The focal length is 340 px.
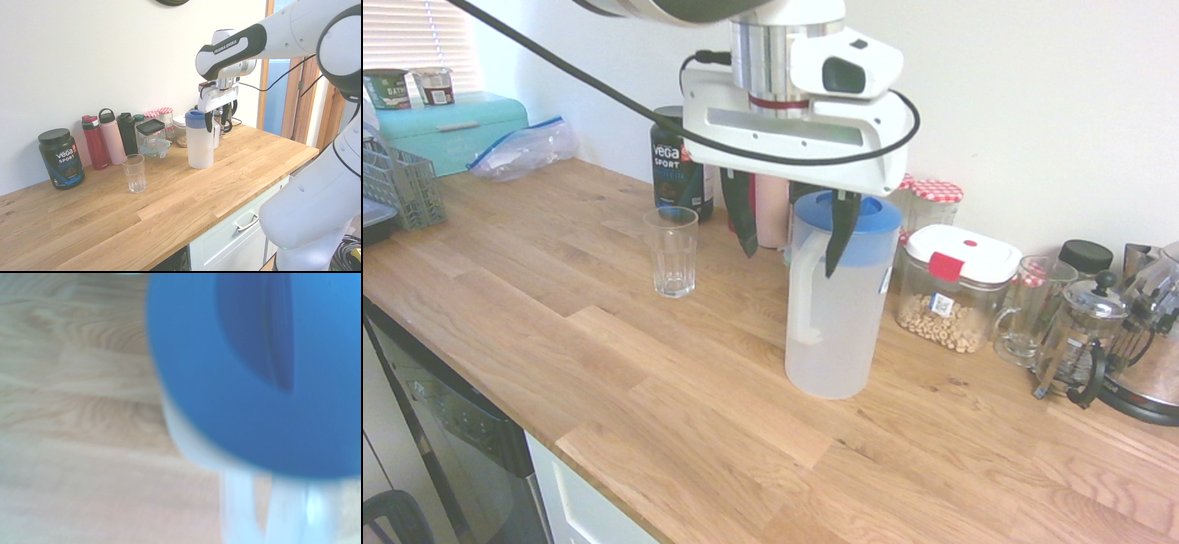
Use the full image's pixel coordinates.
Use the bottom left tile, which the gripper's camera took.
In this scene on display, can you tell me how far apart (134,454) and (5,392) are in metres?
0.148

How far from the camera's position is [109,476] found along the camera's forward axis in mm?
346

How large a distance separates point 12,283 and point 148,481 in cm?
26.3

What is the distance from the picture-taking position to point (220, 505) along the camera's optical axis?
0.347 m

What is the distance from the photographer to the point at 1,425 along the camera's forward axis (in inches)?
13.84

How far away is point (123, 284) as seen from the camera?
0.383 meters

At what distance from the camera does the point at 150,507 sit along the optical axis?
0.343 m

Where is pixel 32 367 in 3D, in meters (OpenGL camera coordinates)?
(-0.156, 0.040, -0.363)

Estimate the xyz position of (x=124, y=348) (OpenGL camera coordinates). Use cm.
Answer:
(-6.1, 6.2, -37.0)

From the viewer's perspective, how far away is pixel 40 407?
14.01 inches

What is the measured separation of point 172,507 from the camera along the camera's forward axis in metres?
0.344

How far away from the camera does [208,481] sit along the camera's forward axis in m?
0.350

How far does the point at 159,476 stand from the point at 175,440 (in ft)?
0.135

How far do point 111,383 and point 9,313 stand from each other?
13.4 centimetres

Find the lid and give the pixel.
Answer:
(254, 369)
